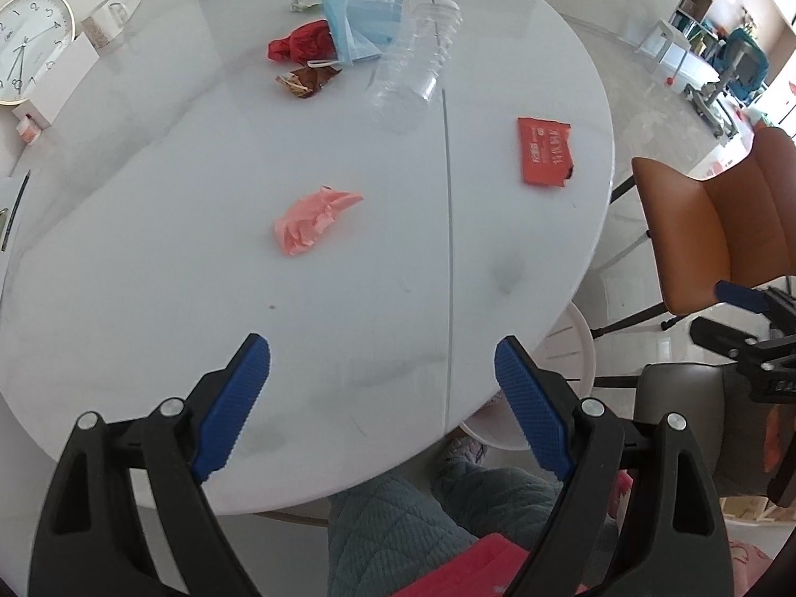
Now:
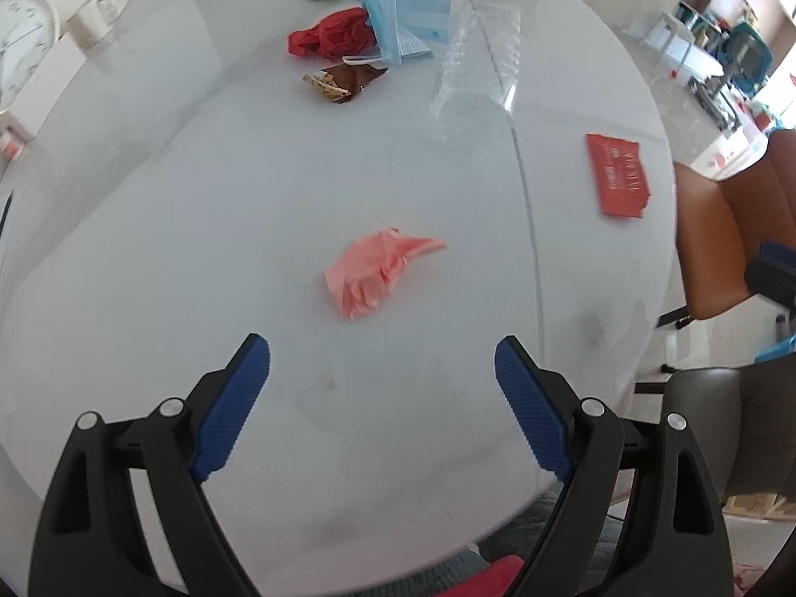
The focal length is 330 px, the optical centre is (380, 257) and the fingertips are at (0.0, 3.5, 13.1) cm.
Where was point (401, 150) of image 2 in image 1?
[346, 132]
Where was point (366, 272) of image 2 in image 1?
[303, 218]
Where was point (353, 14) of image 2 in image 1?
[319, 26]
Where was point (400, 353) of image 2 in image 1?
[327, 283]
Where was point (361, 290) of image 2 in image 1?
[298, 231]
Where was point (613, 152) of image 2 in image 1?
[539, 131]
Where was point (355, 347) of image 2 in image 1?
[292, 277]
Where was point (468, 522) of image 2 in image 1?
[385, 443]
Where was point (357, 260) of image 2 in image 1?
[300, 213]
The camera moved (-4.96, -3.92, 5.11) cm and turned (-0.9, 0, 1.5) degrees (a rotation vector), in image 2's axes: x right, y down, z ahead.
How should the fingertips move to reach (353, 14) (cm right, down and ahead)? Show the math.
Match in image 1: (319, 26)
Lens distortion: too large to triangulate
Estimated depth: about 23.0 cm
Right of the camera: about -2.4 cm
Down from the camera: about -21.3 cm
Offset = (right, down, depth) - fingertips = (-2.4, -21.3, 23.0) - (0.0, 3.5, 13.1) = (-2.4, -24.8, 9.9) cm
Between the fingers? no
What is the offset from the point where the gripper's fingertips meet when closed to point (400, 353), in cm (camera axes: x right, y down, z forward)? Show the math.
Match in image 1: (327, 283)
Lens distortion: small
With the camera's turn undone = (327, 283) rotated by (0.9, 0, -1.5) degrees = (328, 279)
Parallax in y = 279 - 353 = -74 px
Pixels from centre = 279 - 257 = 22 px
Depth = (focal length * move down - pixels from centre * move ahead) / parallax = (330 * (-3.92) - 22 * 5.11) / (-74) = (-1293.6 - 112.42) / (-74) = -1406.02 / (-74) = 19.0 cm
Right of the camera: about 1.2 cm
Down from the camera: about 5.7 cm
Offset = (right, down, depth) - fingertips = (1.2, 5.7, 19.0) - (0.0, 3.5, 13.1) = (1.2, 2.2, 5.9) cm
Between the fingers? no
